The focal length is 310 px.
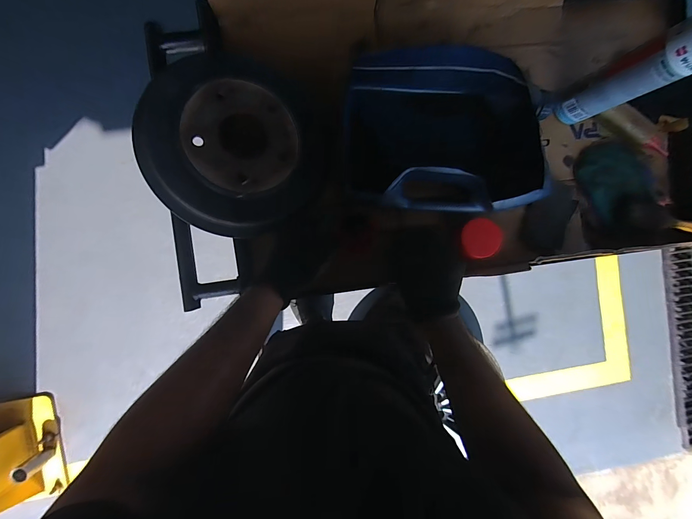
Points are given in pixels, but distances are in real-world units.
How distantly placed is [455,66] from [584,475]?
2.054 metres

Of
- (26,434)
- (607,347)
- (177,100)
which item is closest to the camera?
(177,100)

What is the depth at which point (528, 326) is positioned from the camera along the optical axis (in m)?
1.447

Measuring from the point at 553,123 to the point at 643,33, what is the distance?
19.5cm

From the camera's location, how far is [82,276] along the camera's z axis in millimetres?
1363

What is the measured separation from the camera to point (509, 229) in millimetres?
545

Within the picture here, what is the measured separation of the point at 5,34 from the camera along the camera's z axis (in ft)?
4.115

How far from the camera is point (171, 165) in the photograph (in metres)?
0.404

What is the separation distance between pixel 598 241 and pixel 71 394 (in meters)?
1.892

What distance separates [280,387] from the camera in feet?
1.268

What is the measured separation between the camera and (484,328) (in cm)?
140.7

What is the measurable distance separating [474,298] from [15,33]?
7.162 ft

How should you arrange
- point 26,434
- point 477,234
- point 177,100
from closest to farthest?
point 177,100 → point 477,234 → point 26,434

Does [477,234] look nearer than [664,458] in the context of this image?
Yes

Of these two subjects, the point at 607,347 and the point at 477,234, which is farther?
the point at 607,347

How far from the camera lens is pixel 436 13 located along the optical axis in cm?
53.1

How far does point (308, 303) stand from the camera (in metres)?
1.248

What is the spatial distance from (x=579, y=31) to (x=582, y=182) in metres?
0.277

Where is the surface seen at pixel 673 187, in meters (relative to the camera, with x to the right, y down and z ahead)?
(0.607, -0.133, 0.580)

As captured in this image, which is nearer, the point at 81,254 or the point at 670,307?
the point at 81,254

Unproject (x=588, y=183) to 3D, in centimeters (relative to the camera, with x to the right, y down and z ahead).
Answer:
(43.5, -13.5, 56.2)

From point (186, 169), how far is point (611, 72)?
62.7 centimetres

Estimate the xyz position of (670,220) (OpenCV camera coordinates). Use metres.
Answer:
(0.557, -0.066, 0.538)
